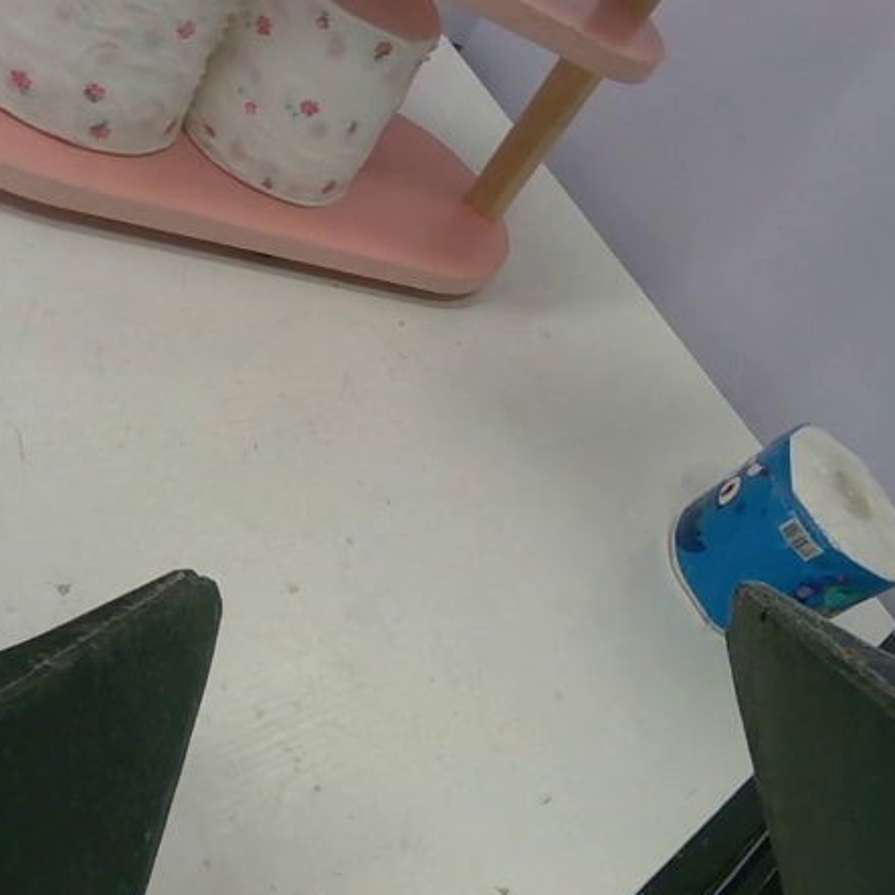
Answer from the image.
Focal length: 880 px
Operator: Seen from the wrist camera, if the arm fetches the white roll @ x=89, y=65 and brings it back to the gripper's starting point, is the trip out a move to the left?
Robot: yes
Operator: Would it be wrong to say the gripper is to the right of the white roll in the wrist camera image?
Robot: no
